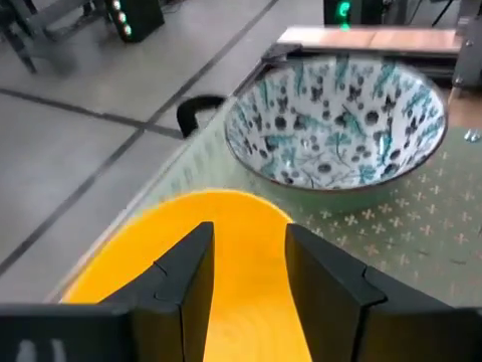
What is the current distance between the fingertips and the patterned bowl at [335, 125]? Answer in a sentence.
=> The patterned bowl is 157 mm away.
